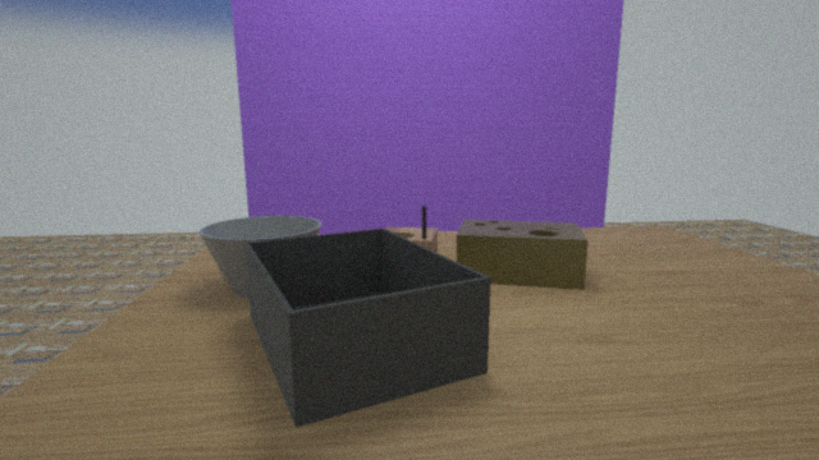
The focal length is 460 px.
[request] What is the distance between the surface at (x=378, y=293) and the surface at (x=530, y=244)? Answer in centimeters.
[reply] 19.0
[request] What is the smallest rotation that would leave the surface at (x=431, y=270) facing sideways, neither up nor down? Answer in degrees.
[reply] 0
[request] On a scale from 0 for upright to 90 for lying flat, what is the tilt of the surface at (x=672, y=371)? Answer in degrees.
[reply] 90
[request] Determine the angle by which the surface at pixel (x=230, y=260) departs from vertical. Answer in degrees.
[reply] 21
